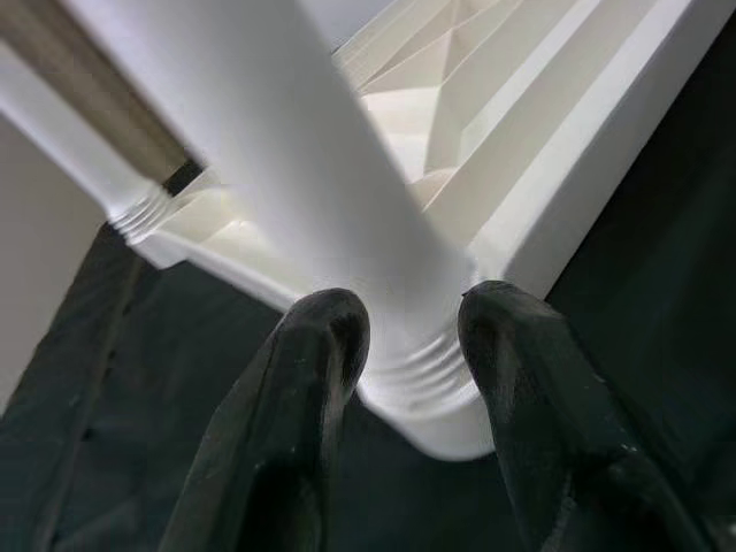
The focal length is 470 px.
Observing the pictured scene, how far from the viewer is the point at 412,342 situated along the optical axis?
0.124m

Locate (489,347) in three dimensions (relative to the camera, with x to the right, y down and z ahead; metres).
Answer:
(0.021, 0.014, 0.084)

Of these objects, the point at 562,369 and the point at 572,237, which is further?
the point at 572,237

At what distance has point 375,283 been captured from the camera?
0.117 meters

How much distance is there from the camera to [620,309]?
0.513ft

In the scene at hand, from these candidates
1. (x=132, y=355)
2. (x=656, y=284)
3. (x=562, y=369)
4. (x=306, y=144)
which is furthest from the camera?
(x=132, y=355)

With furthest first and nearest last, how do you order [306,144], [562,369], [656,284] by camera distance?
[656,284] > [306,144] > [562,369]

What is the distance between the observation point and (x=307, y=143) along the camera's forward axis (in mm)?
97

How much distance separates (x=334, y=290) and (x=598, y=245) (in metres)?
0.127

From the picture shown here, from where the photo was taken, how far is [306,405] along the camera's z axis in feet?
0.203

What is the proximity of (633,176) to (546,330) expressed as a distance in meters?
0.157

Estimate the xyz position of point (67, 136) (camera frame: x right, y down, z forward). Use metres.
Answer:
(-0.237, -0.105, 0.353)

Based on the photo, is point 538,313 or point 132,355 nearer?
point 538,313

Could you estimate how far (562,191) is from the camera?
6.20 inches

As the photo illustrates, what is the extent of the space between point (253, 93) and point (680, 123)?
0.195 m

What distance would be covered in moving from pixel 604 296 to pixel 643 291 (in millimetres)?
12

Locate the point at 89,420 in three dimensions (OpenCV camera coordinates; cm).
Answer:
(-20.1, 10.4, 32.3)

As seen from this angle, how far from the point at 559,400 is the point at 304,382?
34 millimetres

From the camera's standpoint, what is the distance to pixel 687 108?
0.205 meters

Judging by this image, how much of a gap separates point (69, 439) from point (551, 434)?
0.362 metres

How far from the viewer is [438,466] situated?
13.9 cm

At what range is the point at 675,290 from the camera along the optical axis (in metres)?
0.152

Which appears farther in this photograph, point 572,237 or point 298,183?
point 572,237
